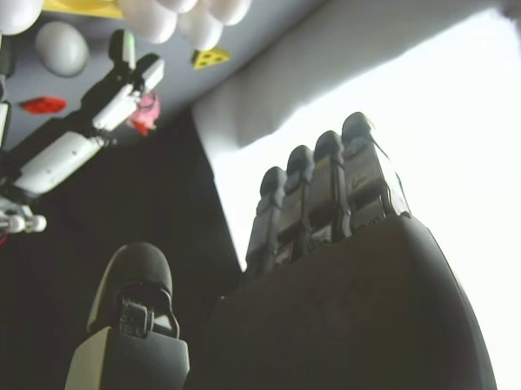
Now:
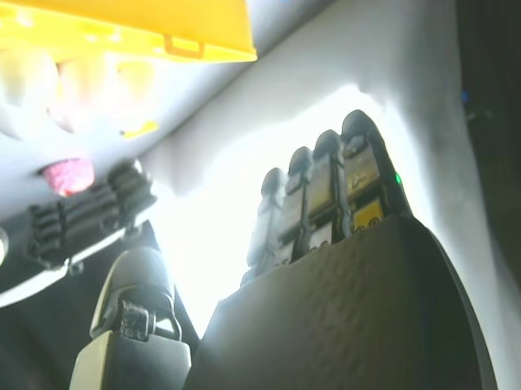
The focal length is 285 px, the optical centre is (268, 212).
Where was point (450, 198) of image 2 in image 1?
out of view
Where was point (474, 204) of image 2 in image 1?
out of view
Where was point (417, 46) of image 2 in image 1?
out of view
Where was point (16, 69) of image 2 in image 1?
out of view
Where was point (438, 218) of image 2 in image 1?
out of view
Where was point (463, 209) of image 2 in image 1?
out of view
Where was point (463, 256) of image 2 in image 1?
out of view
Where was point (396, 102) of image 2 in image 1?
out of view
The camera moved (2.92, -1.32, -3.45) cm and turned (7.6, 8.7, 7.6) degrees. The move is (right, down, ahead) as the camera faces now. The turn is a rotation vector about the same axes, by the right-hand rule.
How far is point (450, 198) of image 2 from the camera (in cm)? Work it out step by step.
Same point in image 1: out of view, so can't triangulate
Depth ≈ 27.7 cm
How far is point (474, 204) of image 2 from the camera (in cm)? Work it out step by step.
Same point in image 1: out of view, so can't triangulate
Depth ≈ 28.2 cm
